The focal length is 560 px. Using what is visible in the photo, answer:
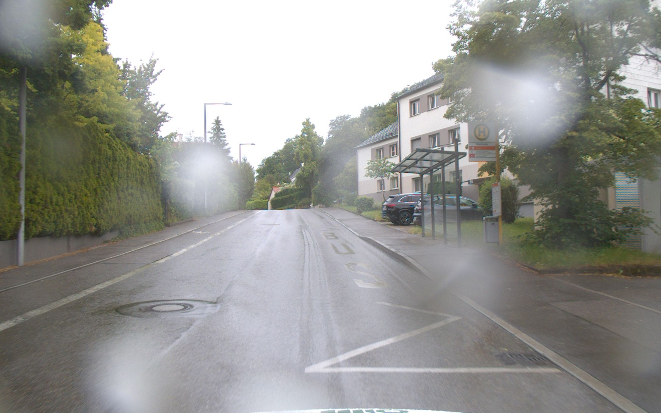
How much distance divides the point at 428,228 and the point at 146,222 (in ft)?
38.3

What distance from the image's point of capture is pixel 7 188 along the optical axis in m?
12.2

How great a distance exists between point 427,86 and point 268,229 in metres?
18.9

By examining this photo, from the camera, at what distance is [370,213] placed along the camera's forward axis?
36.6 metres

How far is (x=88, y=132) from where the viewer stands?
16.9m

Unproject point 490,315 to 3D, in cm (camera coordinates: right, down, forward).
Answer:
(213, 148, 767)

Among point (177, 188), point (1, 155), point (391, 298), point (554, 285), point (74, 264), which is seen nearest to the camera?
point (391, 298)

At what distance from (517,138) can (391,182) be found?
36.1 meters

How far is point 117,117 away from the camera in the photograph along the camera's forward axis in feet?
70.1

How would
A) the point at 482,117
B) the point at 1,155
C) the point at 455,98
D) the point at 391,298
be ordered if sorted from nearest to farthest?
the point at 391,298
the point at 1,155
the point at 482,117
the point at 455,98

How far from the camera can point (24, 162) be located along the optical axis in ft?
41.9

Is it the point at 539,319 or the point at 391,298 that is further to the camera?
the point at 391,298

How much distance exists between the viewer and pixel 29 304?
839 cm

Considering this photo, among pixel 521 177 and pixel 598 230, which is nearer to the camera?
pixel 598 230

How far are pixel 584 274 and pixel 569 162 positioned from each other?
129 inches

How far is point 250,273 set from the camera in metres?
12.0

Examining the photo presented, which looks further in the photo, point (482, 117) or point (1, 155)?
point (482, 117)

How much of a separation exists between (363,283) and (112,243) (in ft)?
36.4

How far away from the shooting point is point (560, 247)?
11973mm

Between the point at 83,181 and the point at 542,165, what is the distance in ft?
41.4

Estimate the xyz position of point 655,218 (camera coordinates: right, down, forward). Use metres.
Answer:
(7.35, 0.34, 12.79)

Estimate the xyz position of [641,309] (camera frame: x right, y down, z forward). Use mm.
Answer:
(4020, 1329, 7299)

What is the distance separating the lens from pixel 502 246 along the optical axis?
14058mm
